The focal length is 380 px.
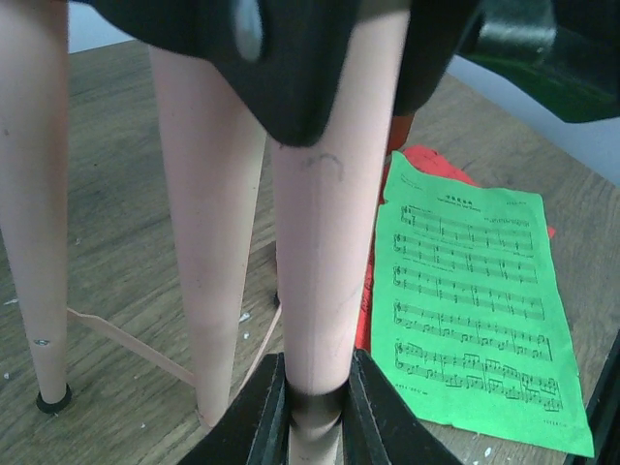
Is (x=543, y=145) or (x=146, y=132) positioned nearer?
(x=146, y=132)

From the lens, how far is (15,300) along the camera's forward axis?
29.7cm

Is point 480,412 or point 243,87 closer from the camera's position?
point 243,87

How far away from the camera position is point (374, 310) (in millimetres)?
356

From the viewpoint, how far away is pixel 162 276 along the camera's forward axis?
1.103 ft

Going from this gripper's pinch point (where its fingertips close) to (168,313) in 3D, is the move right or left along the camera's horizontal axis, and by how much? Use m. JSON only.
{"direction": "left", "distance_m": 0.123}

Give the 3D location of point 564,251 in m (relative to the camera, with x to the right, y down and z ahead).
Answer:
(0.311, 0.019, 0.467)

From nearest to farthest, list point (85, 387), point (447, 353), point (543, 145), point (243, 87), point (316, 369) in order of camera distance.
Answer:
point (243, 87) < point (316, 369) < point (85, 387) < point (447, 353) < point (543, 145)

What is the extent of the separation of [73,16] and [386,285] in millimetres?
503

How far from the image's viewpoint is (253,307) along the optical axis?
33.7 cm

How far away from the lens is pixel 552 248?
0.465 m

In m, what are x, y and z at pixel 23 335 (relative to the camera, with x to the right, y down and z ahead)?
(-0.220, 0.076, 0.284)

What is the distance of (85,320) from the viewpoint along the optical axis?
0.293m

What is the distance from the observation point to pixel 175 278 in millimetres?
338

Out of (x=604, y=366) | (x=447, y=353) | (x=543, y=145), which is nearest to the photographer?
(x=447, y=353)

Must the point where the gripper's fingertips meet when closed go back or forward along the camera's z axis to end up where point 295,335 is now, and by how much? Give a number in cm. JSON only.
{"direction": "back", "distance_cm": 2.7}

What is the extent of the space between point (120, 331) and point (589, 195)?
2.045 ft

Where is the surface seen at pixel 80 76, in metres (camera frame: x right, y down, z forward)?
(-0.291, -0.199, 0.468)

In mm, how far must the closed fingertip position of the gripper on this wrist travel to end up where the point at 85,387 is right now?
256

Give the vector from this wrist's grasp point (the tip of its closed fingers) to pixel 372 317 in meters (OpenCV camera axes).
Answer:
(0.053, 0.040, 0.255)

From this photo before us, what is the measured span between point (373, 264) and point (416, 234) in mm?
71

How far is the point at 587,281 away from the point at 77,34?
705mm

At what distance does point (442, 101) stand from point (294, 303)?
634 millimetres

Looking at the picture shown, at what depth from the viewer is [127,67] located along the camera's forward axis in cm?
49.8

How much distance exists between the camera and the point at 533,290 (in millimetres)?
413

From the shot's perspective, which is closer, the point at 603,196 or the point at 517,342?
the point at 517,342

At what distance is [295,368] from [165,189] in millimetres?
364
